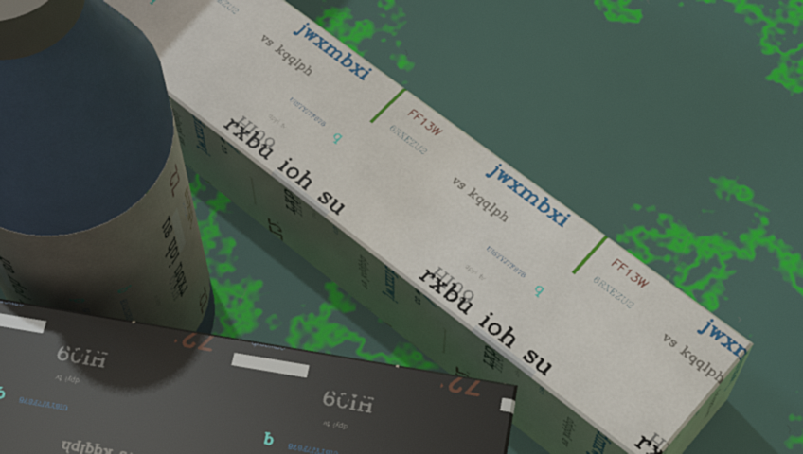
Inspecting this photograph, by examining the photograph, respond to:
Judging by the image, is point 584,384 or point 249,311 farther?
point 249,311

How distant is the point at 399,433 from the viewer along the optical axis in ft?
1.18

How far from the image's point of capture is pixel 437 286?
1.387 ft

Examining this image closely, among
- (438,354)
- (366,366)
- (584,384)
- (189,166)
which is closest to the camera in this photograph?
(366,366)

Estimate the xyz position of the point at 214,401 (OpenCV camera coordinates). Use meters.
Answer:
(-0.041, 0.038, 0.364)

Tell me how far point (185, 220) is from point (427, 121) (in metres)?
0.08

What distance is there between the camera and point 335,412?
0.36 meters

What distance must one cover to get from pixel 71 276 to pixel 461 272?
0.332 ft

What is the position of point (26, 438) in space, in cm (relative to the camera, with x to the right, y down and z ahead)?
(-8.1, 4.6, 36.0)

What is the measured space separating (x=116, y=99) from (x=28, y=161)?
0.02m

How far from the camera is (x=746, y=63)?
0.50m

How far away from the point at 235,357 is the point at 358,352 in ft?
0.30

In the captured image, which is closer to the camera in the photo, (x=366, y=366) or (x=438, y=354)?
(x=366, y=366)

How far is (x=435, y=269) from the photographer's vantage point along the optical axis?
42.5 cm

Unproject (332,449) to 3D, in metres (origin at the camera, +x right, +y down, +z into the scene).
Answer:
(-0.015, 0.048, 0.359)

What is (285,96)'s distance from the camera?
0.45 meters

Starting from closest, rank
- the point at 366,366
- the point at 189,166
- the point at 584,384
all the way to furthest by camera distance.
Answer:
the point at 366,366 → the point at 584,384 → the point at 189,166

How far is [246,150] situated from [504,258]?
75mm

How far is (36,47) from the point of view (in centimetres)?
32.1

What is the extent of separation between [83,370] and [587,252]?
0.14m

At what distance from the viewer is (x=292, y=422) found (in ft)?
1.19

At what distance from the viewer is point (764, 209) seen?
0.48 metres
